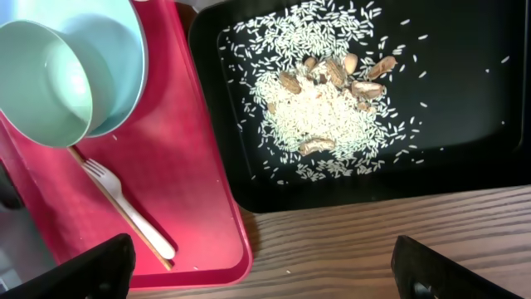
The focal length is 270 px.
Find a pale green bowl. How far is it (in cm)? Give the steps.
Location: (56, 92)
Edges: (56, 32), (56, 146)
Apparent size = 146 - 32 = 114 px
Real size ≈ 11.8 cm
Distance = focal length × real size / apparent size = 270 × 11.8 / 114 = 27.9 cm
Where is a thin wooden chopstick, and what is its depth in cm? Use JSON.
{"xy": [80, 160], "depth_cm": 32.8}
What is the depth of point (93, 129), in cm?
29.8
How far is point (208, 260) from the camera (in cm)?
34.4
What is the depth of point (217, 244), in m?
0.332
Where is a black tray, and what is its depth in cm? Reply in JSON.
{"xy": [476, 28], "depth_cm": 21.2}
